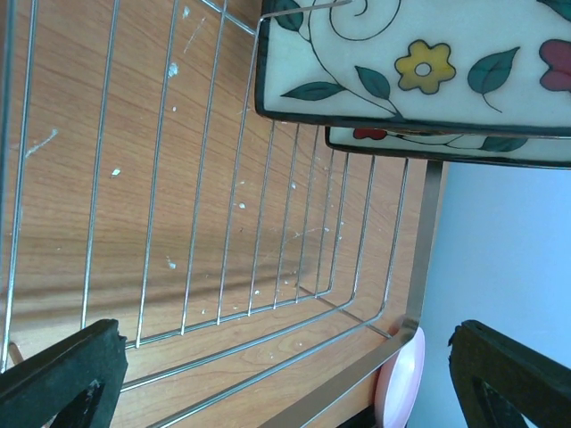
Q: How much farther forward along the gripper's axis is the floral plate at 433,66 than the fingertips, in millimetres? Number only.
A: 151
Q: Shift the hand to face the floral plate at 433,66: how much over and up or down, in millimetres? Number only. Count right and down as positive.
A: (86, -66)
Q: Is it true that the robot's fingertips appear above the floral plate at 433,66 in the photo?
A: no
